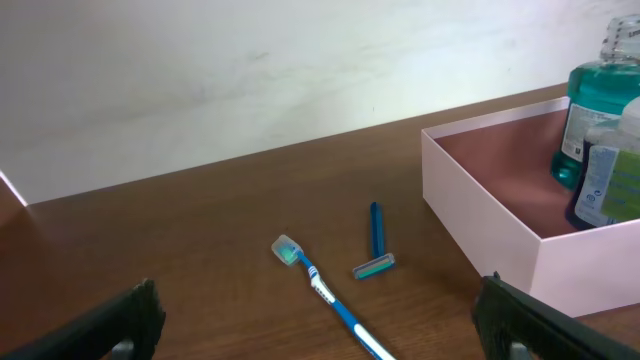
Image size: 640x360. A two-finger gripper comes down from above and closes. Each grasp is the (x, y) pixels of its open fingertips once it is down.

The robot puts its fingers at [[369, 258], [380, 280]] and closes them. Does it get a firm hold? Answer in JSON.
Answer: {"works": true}

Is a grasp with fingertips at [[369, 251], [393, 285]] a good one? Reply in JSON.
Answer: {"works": true}

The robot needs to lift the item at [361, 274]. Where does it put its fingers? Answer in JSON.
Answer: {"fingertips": [[370, 255], [383, 282]]}

